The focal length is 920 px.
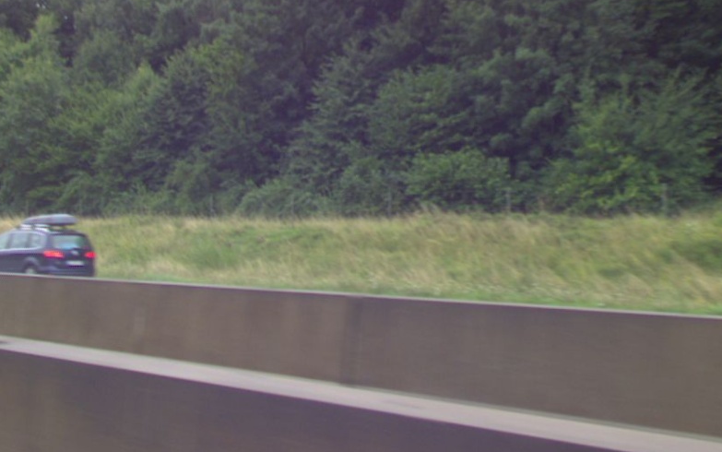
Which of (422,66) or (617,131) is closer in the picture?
(617,131)

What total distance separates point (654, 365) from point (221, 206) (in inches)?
1993

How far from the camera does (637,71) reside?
144 feet

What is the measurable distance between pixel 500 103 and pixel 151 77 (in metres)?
29.1

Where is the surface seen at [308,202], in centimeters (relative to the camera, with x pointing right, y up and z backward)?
(-293, 126, -5003)

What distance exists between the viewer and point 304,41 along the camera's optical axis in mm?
59143

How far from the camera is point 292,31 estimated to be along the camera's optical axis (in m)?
58.0

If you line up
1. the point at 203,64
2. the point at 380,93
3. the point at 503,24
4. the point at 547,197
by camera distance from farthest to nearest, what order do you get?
the point at 203,64, the point at 380,93, the point at 503,24, the point at 547,197

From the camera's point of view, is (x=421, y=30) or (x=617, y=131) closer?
(x=617, y=131)

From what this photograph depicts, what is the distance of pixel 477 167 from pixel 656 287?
18296 mm

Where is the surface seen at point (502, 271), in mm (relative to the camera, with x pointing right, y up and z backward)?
(4264, -1354, -28583)

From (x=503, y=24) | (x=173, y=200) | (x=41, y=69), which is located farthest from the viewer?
(x=41, y=69)

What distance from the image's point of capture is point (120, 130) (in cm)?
5996

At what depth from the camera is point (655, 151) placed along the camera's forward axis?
1555 inches

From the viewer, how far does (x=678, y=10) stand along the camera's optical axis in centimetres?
4518

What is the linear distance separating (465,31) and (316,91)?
14120 mm

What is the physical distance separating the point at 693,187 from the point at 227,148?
91.7ft

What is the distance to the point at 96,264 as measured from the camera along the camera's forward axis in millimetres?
23880

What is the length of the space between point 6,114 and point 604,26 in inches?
1863

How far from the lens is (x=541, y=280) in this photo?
2775cm

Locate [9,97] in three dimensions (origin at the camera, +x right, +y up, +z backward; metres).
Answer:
(-25.72, 9.14, -65.38)

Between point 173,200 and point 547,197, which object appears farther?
point 173,200

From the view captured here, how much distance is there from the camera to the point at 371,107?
5298 centimetres
